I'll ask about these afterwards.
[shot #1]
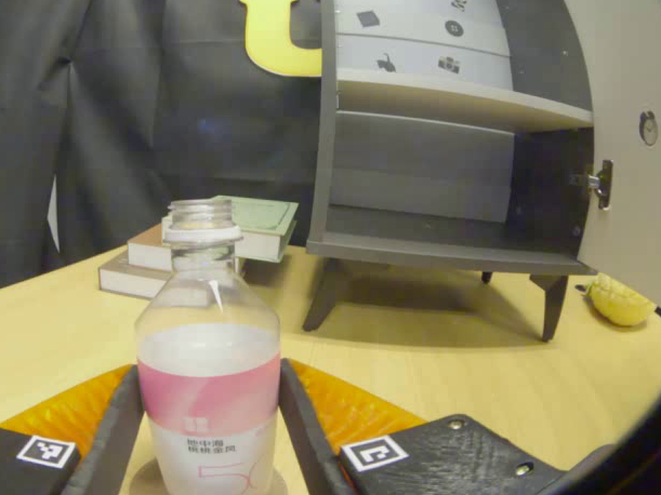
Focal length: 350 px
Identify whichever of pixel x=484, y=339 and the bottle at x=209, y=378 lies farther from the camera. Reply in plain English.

Of pixel x=484, y=339 and the bottle at x=209, y=378, the one with the larger depth is pixel x=484, y=339.

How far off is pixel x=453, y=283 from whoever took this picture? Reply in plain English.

Pixel x=453, y=283 lies at roughly 0.677 meters from the camera.

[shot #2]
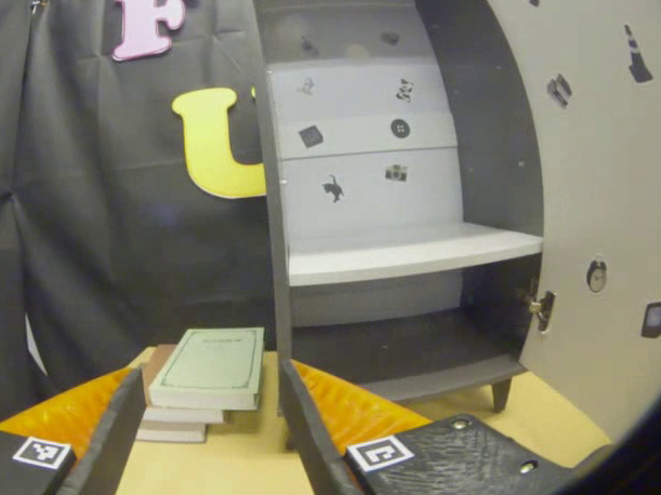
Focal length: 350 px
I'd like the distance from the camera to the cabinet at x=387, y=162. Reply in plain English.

The cabinet at x=387, y=162 has a depth from the camera of 0.694 meters.

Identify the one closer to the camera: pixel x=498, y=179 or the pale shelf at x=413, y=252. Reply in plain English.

From the camera's viewpoint, the closer of pixel x=498, y=179 and the pale shelf at x=413, y=252 is the pale shelf at x=413, y=252.

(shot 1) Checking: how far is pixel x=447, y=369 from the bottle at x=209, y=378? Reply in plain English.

The real-world distance between pixel x=447, y=369 and the bottle at x=209, y=378 is approximately 0.357 meters.

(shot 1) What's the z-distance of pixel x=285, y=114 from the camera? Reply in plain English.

The camera sees pixel x=285, y=114 at a depth of 0.789 meters.

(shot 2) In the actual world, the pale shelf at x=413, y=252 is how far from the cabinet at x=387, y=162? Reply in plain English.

Between the pale shelf at x=413, y=252 and the cabinet at x=387, y=162, the distance is 0.293 meters.

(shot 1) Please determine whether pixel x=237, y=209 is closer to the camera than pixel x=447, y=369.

no

